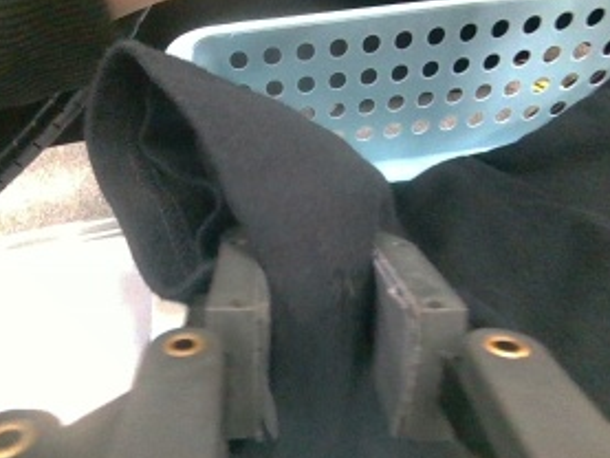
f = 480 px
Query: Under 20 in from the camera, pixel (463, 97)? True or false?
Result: True
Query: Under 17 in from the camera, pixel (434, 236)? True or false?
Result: True
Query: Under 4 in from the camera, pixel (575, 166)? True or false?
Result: False
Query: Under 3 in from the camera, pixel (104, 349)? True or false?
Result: False
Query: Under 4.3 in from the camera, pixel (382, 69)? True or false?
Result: False
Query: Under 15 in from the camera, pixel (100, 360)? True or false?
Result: True
